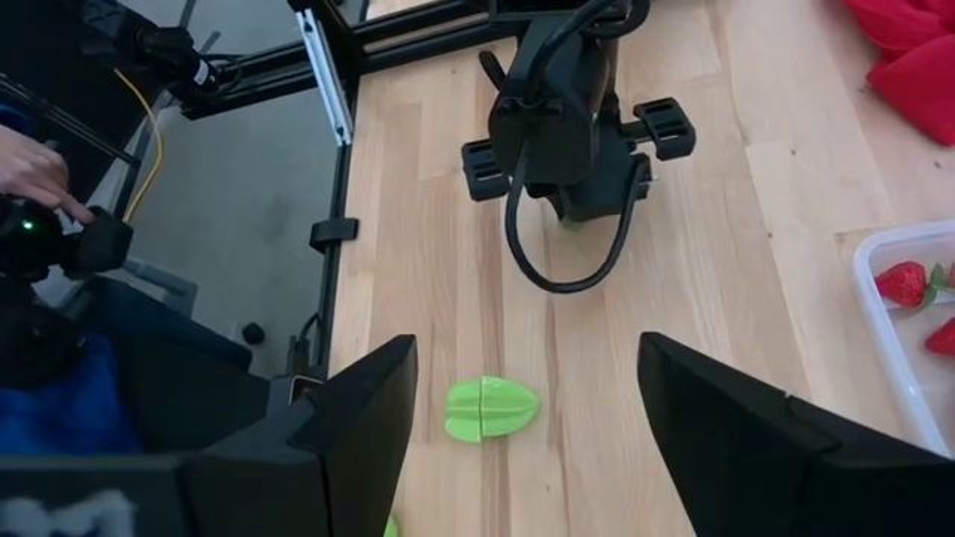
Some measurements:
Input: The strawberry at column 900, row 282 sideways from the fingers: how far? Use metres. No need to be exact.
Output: right by 0.30 m
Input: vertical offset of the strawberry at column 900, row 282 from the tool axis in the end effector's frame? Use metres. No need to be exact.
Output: down by 0.07 m
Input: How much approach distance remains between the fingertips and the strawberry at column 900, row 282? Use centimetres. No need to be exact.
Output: 23 cm
